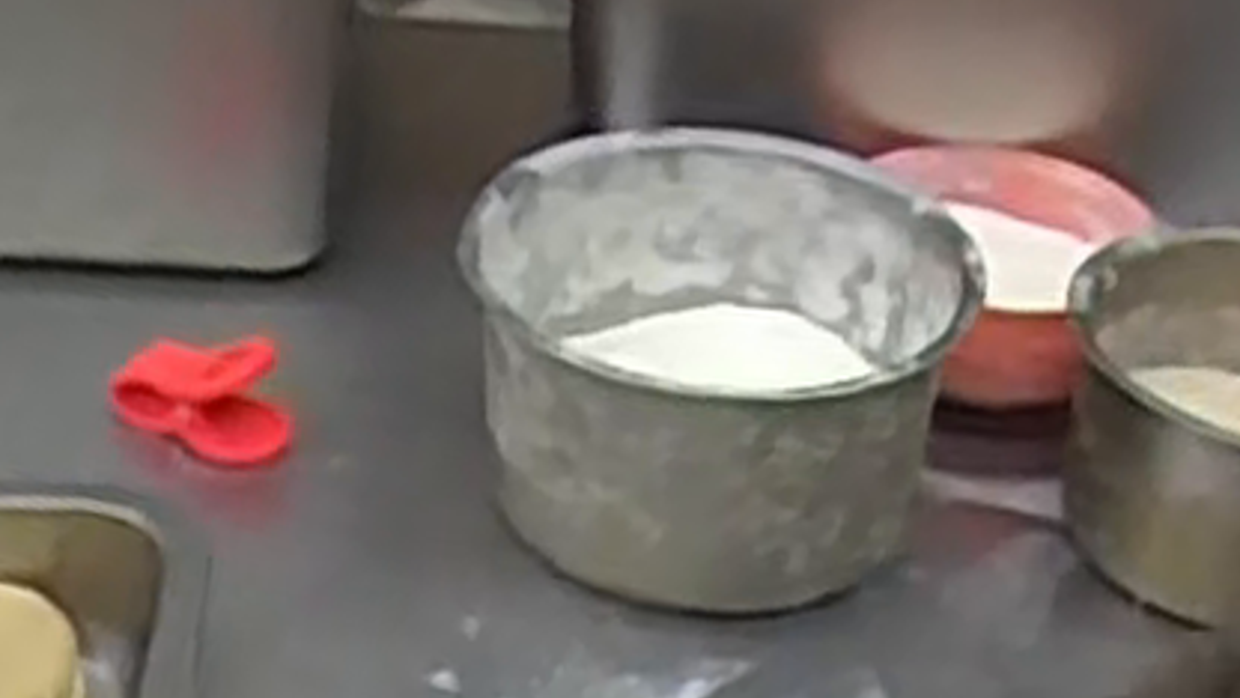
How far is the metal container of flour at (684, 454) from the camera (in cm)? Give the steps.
Endpoints: (462, 280), (981, 280)
Real span ≈ 16.0 cm
Apparent span = 981 - 462 = 519 px
Focal length ≈ 2230 px
Depth = focal length × real span / apparent span = 2230 × 16.0 / 519 = 68.7 cm
